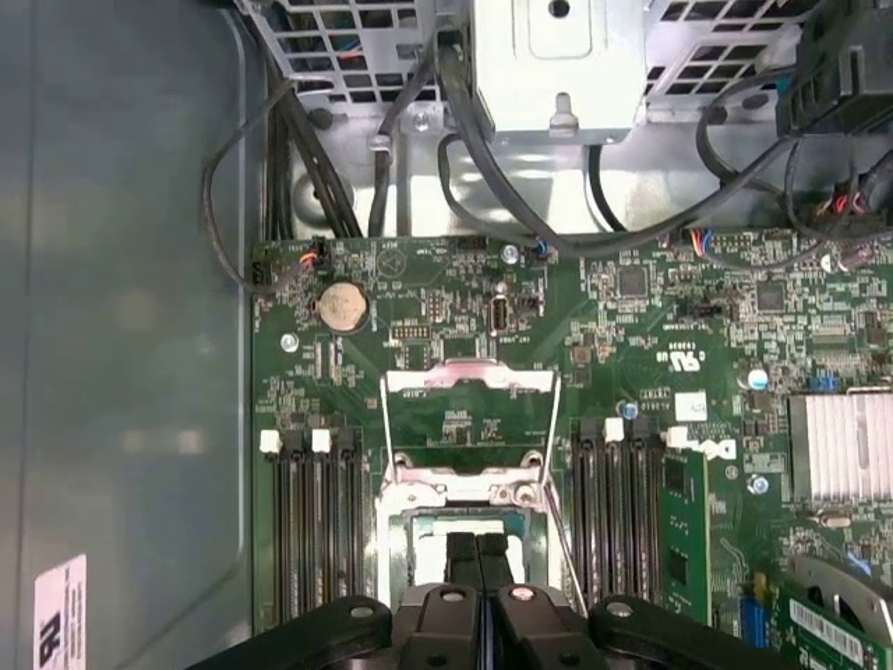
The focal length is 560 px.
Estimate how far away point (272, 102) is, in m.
0.226
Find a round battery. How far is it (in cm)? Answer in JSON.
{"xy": [345, 306], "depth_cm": 23.1}
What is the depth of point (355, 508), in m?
0.229
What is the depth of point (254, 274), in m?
0.230
